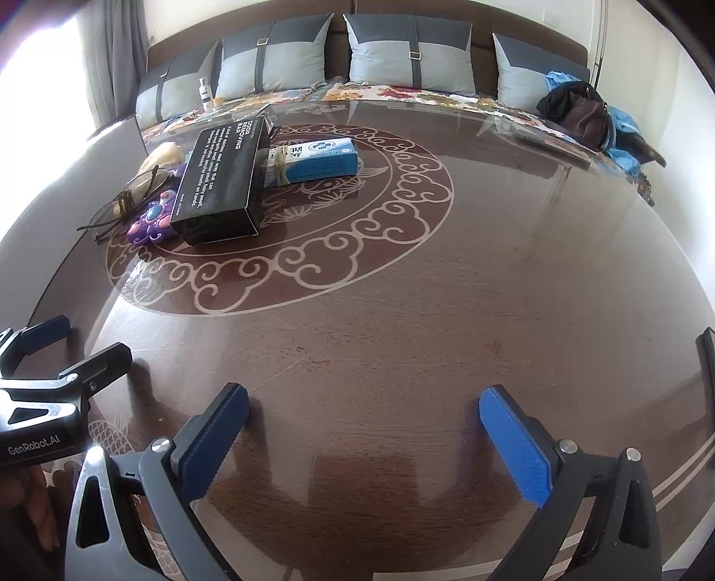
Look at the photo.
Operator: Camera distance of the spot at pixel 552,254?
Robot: About 16.9 centimeters
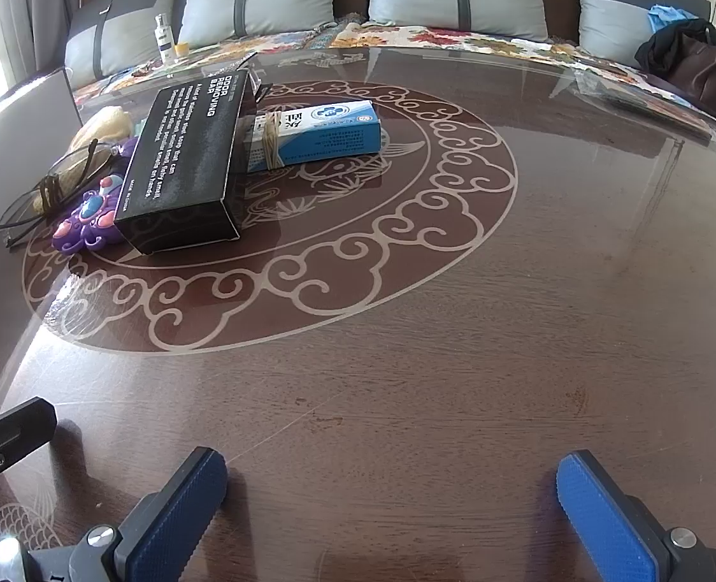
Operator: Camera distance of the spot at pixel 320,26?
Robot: About 98.7 centimeters
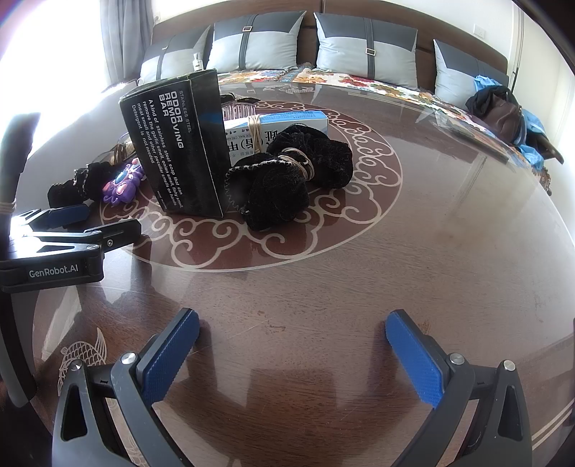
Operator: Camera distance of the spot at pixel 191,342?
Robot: About 9.7 centimeters
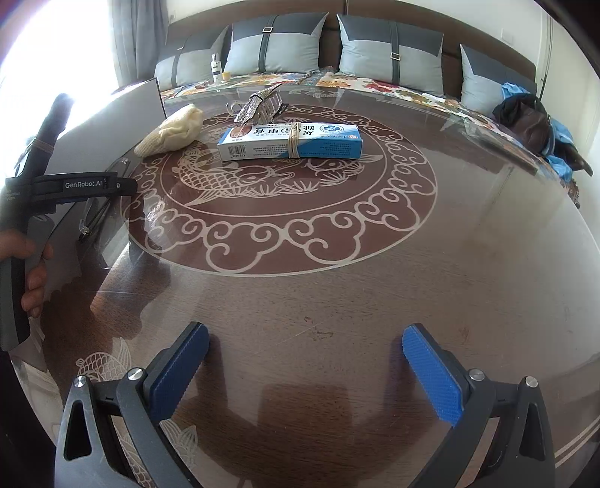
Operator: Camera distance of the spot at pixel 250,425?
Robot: About 8.6 centimeters
